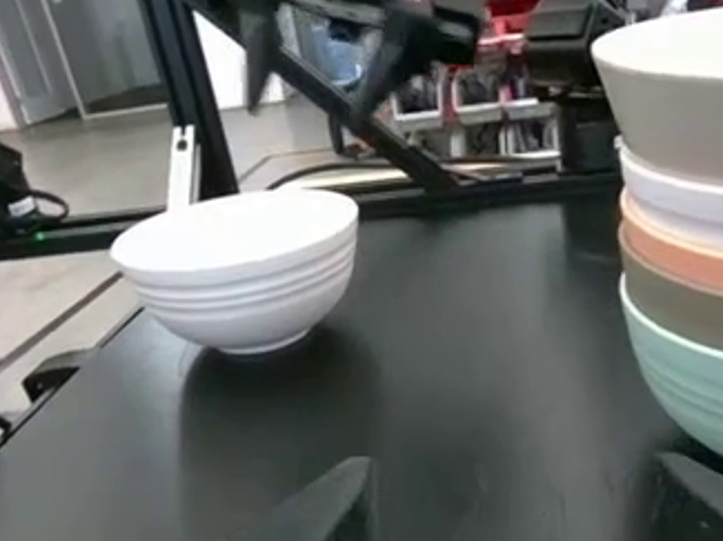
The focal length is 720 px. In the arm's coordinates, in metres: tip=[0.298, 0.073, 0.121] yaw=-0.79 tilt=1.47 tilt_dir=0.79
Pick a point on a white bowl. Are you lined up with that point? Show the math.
White bowl: at (239, 268)
Going straight down, the gripper lands: below the image
Error right in the image ≈ -0.126 m
Error up in the image ≈ 0.277 m
Image right, in the arm's axes = (cos(yaw), sin(yaw)) = (cos(-0.79), sin(-0.79)) = (0.704, -0.710)
Image up, in the arm's axes = (-sin(yaw), cos(yaw)) = (0.710, 0.704)
Move = error right × image right + error up × image up = -0.126 × (0.704, -0.710) + 0.277 × (0.710, 0.704) = (0.108, 0.284) m
New position = tip + move = (0.298, 0.073) + (0.108, 0.284) = (0.406, 0.357) m
Distance to move = √(0.108² + 0.284²) = 0.304 m
Lined up (within 0.02 m)? 0.304 ≥ 0.02, so no
